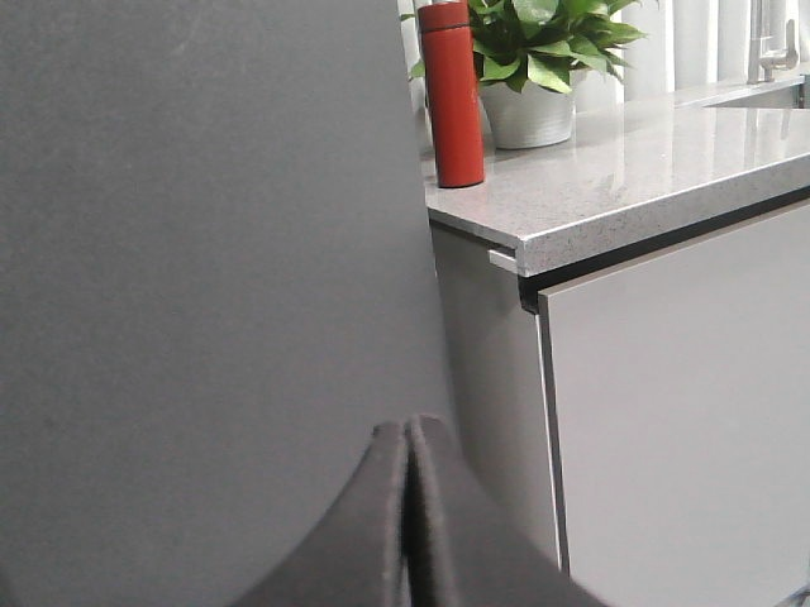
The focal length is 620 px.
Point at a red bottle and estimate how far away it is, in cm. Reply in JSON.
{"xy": [452, 95], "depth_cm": 88.3}
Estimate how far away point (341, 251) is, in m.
0.58
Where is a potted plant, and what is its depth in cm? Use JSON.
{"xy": [532, 65], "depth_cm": 107.1}
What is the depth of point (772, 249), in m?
0.85
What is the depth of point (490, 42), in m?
1.13
